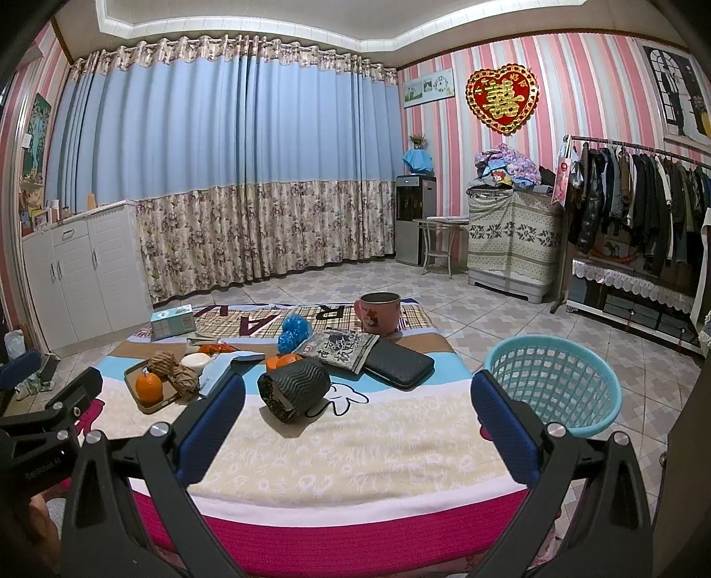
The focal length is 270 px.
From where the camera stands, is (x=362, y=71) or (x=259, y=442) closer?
(x=259, y=442)

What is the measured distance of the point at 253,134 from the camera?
215.3 cm

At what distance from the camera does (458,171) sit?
2.65 m

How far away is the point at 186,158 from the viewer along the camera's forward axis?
186.1cm

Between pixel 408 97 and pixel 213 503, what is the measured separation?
12.681ft

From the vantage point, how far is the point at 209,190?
2.08m

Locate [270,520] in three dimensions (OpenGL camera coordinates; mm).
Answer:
(-77, -207, -174)

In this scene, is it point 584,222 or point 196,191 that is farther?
point 196,191

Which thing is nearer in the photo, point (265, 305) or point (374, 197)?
point (265, 305)

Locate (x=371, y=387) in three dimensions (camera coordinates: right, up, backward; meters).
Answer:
(0.021, -0.138, -0.381)

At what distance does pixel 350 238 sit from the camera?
3090 mm

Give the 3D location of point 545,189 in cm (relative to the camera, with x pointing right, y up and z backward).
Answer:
(138.4, 75.1, -155.3)

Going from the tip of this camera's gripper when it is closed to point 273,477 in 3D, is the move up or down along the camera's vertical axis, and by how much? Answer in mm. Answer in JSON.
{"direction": "down", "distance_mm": 154}

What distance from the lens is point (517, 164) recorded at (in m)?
1.76

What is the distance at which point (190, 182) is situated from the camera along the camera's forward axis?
195.7cm

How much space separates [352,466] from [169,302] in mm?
2526

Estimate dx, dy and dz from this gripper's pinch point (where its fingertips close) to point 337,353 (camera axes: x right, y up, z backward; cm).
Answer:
(-3.1, -6.1, -30.0)

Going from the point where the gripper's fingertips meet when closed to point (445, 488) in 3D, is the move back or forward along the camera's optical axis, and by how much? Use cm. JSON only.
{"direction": "forward", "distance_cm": 7.7}

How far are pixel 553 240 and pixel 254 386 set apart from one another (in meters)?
2.22

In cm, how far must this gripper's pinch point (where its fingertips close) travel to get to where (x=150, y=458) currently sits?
10.0

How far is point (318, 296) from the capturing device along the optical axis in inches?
86.92

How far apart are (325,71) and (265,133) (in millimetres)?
1063

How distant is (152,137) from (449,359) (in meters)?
2.68

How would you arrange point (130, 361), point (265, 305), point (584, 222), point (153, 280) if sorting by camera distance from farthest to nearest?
point (153, 280), point (584, 222), point (265, 305), point (130, 361)

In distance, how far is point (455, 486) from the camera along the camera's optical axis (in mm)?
207

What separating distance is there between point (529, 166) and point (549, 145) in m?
0.44

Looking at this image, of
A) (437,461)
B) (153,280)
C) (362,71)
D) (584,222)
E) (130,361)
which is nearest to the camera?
(437,461)
